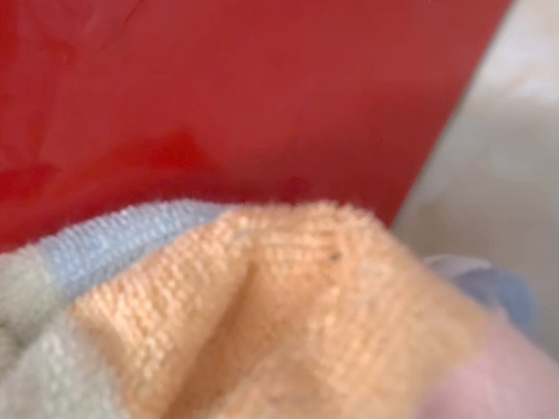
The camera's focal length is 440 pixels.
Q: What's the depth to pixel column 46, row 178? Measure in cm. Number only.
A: 6.6
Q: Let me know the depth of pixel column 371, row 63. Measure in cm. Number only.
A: 9.1
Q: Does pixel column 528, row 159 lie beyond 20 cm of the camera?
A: Nope.
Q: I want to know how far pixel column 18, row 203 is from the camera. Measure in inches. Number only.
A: 2.5
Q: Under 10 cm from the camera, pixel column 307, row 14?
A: Yep.
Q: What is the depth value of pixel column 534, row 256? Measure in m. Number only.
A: 0.097
